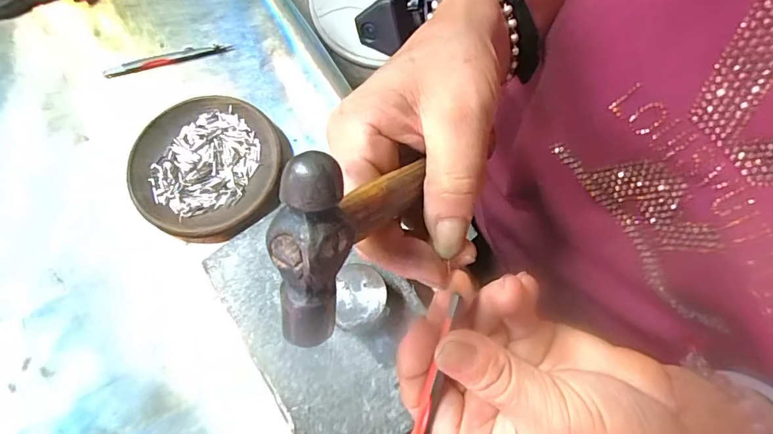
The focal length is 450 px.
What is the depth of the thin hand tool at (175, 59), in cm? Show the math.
Edge pixels: (102, 73), (229, 45)
Actual size across the line of sight ~ 10.9 cm
Size in the image = sqrt((229 - 102)**2 + (73 - 45)**2) = 130 px
Depth = focal length * actual size / size in the image = 450 * 10.9 / 130 = 37.7 cm
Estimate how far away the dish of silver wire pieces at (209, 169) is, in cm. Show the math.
Edge pixels: (128, 156), (292, 156)
Actual size across the line of sight ~ 12.5 cm
Size in the image = 292 - 128 = 164 px
Depth = focal length * actual size / size in the image = 450 * 12.5 / 164 = 34.3 cm
